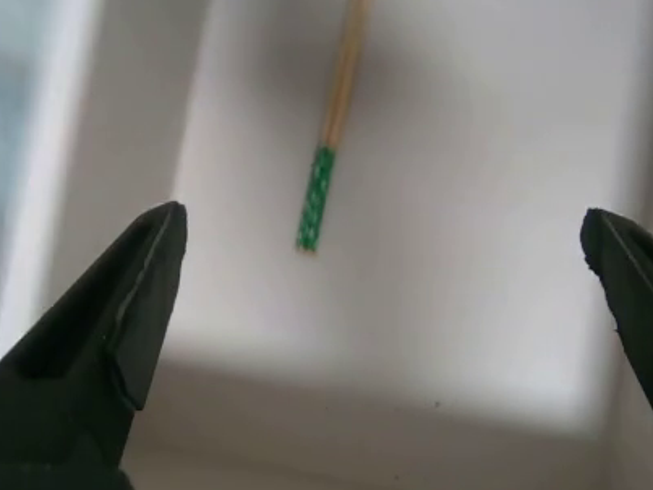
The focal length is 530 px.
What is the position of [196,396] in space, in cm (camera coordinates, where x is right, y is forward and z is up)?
(-8.6, 36.0, -10.2)

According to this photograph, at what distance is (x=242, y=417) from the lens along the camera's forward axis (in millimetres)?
361

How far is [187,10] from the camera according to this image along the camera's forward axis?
0.325 meters

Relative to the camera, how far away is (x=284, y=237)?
14.32 inches

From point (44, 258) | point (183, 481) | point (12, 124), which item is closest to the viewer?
point (44, 258)

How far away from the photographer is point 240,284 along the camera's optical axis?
36.4 cm

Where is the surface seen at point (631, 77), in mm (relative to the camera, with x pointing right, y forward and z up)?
(205, 342, 113)

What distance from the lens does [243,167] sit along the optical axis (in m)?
0.361

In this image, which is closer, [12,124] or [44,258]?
[44,258]

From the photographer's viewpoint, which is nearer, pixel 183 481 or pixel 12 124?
pixel 183 481

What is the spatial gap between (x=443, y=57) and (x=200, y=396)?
28.1 centimetres

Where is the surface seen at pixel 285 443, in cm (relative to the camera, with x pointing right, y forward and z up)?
(-2.7, 36.1, -13.5)

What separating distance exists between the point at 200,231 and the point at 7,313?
145 mm

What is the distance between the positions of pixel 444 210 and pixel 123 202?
202mm

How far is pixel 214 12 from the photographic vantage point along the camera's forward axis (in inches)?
13.89

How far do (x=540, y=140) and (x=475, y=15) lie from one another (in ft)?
0.310

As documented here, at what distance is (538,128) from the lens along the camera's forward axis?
348 mm

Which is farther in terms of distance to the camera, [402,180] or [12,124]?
[12,124]

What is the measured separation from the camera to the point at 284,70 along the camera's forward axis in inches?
14.08

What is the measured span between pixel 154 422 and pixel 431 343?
0.192m

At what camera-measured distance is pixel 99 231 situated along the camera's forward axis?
27.8cm

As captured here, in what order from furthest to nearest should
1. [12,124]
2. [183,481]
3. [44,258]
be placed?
[12,124] → [183,481] → [44,258]

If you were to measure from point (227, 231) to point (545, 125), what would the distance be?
226mm
